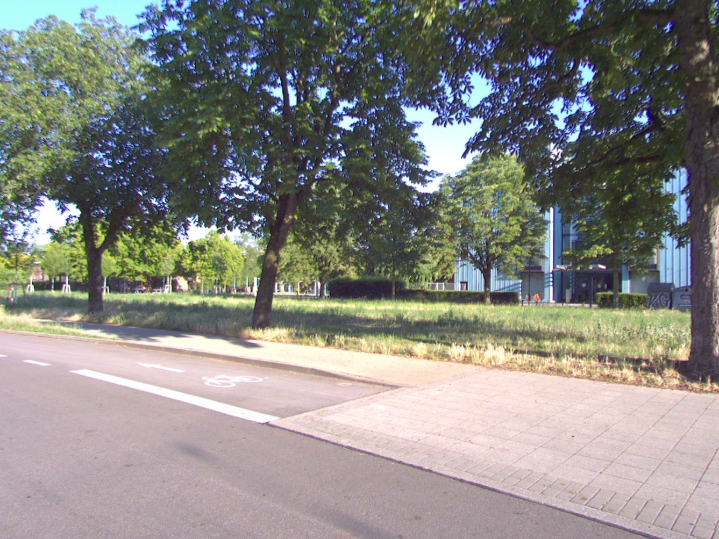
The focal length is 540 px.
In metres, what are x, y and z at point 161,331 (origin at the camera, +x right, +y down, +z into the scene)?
(-5.40, 1.66, 14.82)

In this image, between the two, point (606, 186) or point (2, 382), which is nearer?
point (2, 382)

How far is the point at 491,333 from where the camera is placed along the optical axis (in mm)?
13408

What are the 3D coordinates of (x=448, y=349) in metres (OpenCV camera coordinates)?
(1.69, 1.47, 10.04)

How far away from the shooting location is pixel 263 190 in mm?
15065

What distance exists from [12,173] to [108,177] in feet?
11.8

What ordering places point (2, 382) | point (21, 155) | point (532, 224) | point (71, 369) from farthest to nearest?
point (532, 224) > point (21, 155) > point (71, 369) > point (2, 382)

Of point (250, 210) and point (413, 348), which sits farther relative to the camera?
point (250, 210)

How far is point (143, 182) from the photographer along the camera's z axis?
63.5 ft

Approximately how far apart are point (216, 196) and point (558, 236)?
4246cm

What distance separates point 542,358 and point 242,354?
520 cm

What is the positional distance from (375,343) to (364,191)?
10.00ft

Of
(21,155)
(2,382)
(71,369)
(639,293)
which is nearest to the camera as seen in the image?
(2,382)

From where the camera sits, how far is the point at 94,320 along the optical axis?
18.8 m

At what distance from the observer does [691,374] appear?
706cm

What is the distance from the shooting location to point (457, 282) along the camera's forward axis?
53789mm

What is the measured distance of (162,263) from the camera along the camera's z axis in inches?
2767

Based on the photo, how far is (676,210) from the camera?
42.2 ft

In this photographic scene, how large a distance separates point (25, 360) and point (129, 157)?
11476 mm

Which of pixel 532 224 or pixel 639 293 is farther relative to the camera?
pixel 639 293

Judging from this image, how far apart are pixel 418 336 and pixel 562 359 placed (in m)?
4.55

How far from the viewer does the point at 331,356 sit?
973cm

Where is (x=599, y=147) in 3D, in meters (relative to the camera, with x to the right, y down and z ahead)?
(5.32, -2.63, 11.74)
